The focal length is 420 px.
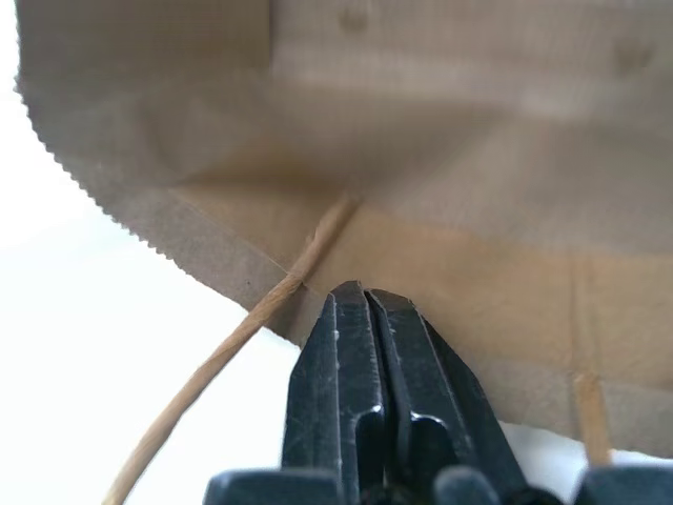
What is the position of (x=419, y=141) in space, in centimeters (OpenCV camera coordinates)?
(2.7, -3.5, 13.0)

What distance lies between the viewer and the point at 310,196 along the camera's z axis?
125 mm

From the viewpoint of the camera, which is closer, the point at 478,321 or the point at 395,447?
the point at 395,447

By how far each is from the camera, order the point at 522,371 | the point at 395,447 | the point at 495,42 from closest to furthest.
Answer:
the point at 395,447, the point at 522,371, the point at 495,42

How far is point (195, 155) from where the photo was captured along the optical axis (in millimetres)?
115

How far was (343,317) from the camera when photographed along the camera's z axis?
7.4 cm

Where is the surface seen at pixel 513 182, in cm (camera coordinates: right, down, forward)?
(5.3, -2.1, 12.1)

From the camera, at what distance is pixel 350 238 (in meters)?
0.118

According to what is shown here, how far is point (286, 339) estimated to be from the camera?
0.339ft

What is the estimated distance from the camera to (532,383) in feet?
0.296

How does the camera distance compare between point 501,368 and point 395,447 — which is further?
point 501,368

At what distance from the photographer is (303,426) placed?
60 mm

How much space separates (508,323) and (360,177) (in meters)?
0.061

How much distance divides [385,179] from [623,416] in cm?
8.4

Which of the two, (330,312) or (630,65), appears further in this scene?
(630,65)

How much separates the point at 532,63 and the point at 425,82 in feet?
0.105

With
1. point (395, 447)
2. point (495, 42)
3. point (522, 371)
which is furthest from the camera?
point (495, 42)

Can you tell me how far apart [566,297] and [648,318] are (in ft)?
0.056

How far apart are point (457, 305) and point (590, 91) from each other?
0.077 meters

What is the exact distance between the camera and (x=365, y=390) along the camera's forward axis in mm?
61

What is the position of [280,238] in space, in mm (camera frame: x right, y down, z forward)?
(-14, -4, 110)

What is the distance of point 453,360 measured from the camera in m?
0.068
